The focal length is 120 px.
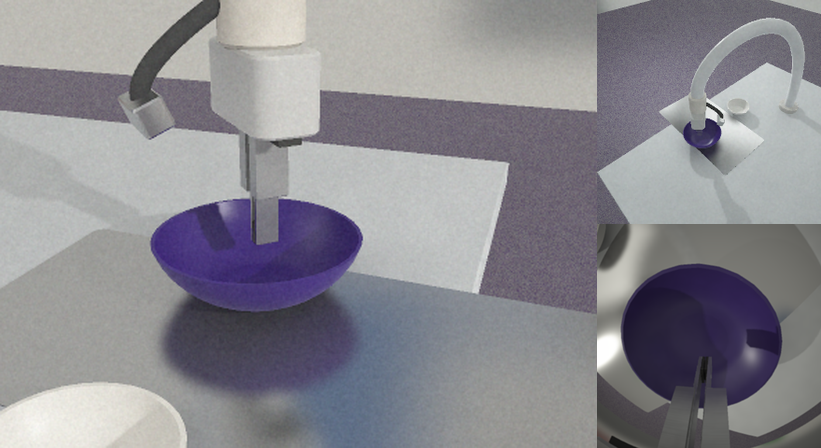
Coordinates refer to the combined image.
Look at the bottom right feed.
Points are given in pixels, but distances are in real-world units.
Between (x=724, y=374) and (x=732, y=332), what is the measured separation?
0.06 m

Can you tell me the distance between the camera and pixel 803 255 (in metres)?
0.09

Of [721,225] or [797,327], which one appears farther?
[797,327]

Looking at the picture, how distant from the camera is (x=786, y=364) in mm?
159

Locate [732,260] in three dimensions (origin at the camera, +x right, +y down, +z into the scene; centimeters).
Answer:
(2.3, -7.8, 10.7)

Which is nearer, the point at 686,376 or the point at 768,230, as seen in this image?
the point at 768,230

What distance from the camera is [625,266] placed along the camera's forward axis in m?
0.11

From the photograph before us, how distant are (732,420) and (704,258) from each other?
310 millimetres

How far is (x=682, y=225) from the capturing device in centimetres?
9.2

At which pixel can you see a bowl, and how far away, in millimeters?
(701,326), 136 millimeters

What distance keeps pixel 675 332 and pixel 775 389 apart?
0.632 feet

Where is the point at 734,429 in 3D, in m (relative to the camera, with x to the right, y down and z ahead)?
(0.066, 0.258, 0.264)

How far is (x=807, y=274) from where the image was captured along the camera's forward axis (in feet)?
0.33

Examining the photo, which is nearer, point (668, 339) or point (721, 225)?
point (721, 225)

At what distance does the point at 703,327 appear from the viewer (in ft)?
0.45

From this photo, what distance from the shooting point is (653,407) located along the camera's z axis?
0.23 meters

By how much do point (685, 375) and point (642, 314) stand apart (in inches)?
3.76

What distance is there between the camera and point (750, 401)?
0.657 feet
